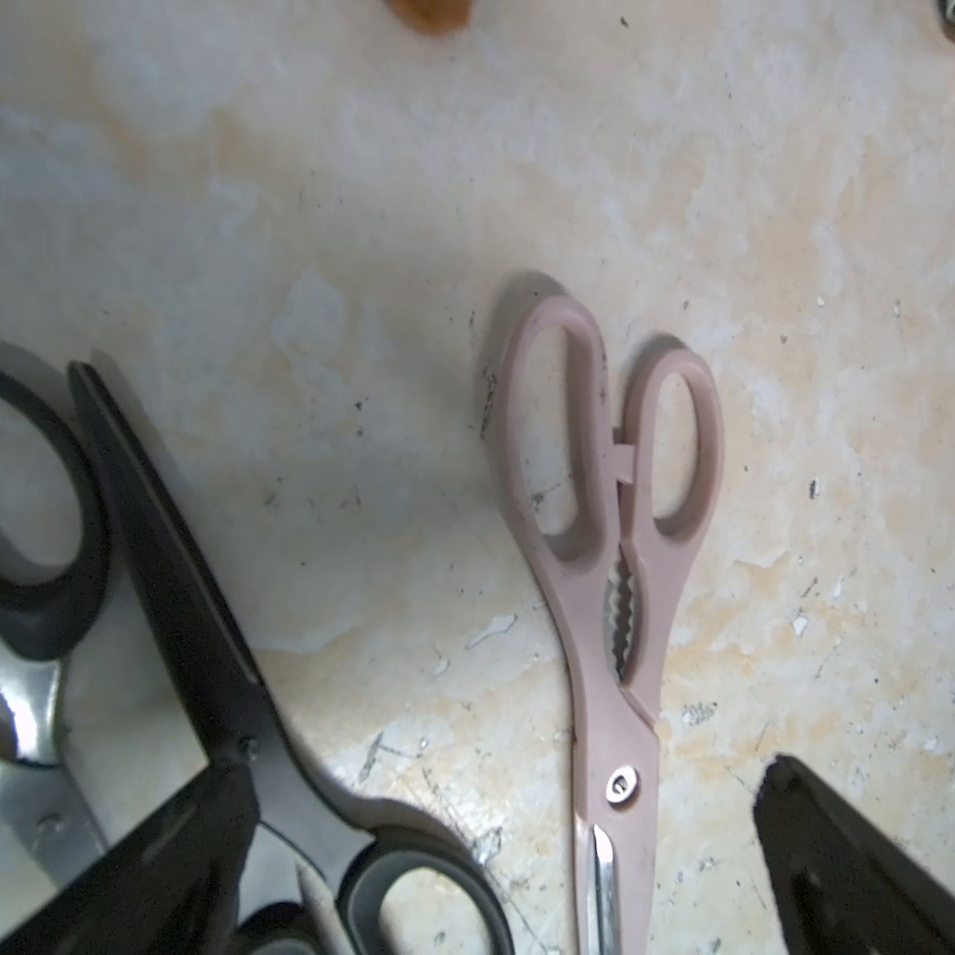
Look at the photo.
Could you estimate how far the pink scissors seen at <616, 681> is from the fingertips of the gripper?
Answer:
59 mm
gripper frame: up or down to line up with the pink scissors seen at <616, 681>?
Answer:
down
